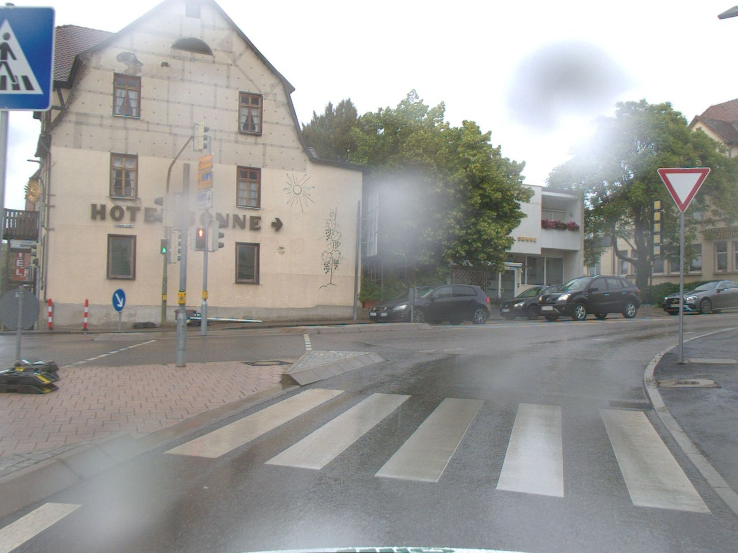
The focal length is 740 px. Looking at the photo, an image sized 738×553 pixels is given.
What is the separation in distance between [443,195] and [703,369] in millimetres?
24362

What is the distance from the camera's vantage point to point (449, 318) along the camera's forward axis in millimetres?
26350

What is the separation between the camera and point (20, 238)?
34.9 metres

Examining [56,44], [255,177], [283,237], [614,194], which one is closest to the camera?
[56,44]

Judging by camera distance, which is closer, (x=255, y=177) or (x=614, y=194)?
(x=255, y=177)

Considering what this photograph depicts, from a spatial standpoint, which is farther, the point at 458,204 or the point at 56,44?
the point at 458,204

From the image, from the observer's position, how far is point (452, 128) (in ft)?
128

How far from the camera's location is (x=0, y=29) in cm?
537

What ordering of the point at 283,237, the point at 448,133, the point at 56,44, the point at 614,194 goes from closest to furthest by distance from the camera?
the point at 56,44, the point at 283,237, the point at 448,133, the point at 614,194

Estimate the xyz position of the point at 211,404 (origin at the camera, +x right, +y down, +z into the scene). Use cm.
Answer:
(-182, 141, 856)

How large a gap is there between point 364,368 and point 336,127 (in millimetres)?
34473

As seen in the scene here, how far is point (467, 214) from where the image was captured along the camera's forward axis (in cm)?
3603

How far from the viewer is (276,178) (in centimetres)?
3172

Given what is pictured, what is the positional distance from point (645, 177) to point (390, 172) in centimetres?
1794

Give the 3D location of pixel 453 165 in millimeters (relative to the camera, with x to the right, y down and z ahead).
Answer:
(4073, -5120, 35945)

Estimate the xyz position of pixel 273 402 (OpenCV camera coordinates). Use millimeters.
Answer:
(-1139, 1442, 8903)

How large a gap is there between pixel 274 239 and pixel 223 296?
3.20 m

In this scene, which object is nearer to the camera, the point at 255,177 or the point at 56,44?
the point at 56,44

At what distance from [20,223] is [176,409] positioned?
27.5m

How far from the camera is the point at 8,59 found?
210 inches

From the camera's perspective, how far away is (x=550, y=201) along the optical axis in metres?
47.9

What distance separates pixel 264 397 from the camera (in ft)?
30.2

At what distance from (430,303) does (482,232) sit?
35.3 ft
